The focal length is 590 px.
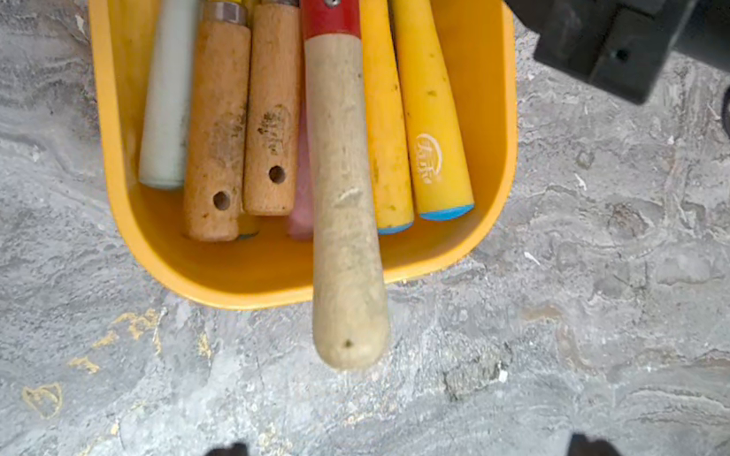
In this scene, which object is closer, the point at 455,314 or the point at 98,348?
the point at 98,348

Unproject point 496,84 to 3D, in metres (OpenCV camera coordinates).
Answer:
(0.058, -0.059, 0.252)

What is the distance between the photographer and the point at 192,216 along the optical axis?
0.755 ft

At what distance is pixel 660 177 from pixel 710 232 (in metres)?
0.063

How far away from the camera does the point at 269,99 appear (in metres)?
0.234

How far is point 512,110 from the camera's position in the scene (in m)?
0.253

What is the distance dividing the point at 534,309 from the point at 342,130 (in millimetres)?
233

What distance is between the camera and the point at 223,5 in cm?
22.9

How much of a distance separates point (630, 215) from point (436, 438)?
17.6cm

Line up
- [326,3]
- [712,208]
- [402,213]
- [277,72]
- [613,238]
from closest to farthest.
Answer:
[326,3] < [277,72] < [402,213] < [613,238] < [712,208]

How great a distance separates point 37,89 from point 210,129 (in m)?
0.077

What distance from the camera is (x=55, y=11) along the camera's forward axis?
0.795 feet

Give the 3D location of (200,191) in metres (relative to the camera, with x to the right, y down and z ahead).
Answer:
(-0.061, -0.014, 0.230)

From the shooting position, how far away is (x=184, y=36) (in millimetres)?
238

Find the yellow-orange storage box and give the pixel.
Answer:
[116, 0]

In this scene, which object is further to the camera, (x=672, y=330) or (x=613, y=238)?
(x=672, y=330)

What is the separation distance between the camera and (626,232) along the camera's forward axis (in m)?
0.375

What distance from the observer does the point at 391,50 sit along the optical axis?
0.810ft
